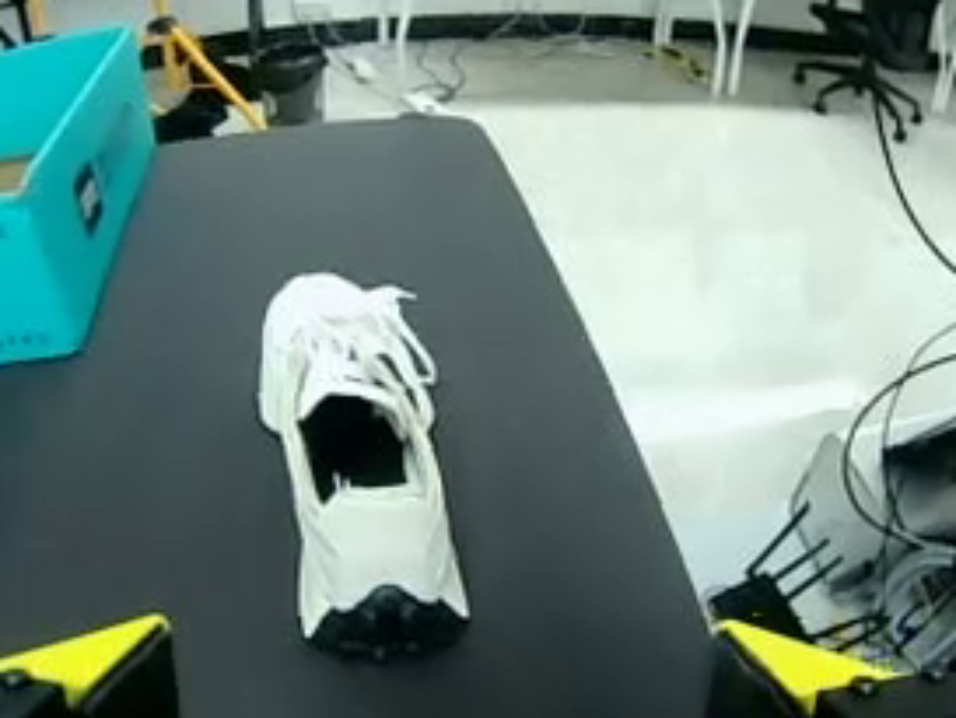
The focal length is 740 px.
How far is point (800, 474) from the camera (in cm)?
141.6
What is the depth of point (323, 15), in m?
3.030
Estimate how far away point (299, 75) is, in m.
2.415
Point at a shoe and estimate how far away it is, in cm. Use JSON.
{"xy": [351, 376], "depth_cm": 39.5}
